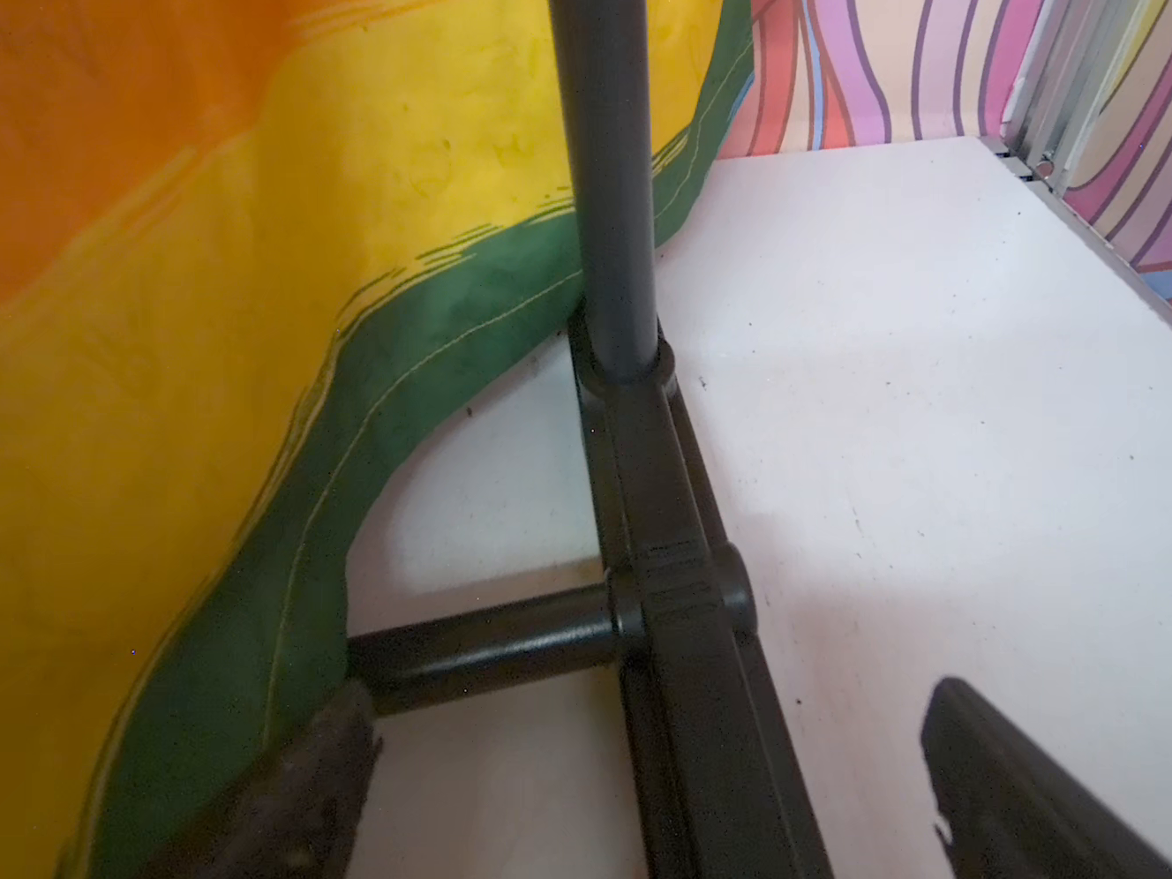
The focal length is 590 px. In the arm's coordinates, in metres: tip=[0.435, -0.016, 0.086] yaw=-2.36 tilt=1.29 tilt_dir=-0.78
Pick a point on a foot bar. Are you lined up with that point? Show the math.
Foot bar: pixel (651, 767)
Going straight down, the gripper lands at: (656, 801)
Error right in the picture ~ -0.001 m
Error up in the picture ~ 0.007 m
Picture right, in the arm's axes = (cos(yaw), sin(yaw)) = (cos(-2.36), sin(-2.36)) = (-0.710, -0.704)
Picture up, in the arm's axes = (-sin(yaw), cos(yaw)) = (0.704, -0.710)
Move = error right * picture right + error up * picture up = -0.001 * (-0.710, -0.704) + 0.007 * (0.704, -0.710) = (0.006, -0.004) m
New position = tip + move = (0.435, -0.016) + (0.006, -0.004) = (0.441, -0.020) m
Length of the move = sqrt(0.006**2 + (-0.004)**2) = 0.007 m
Lined up (within 0.02 m)? 0.007 < 0.02, so yes
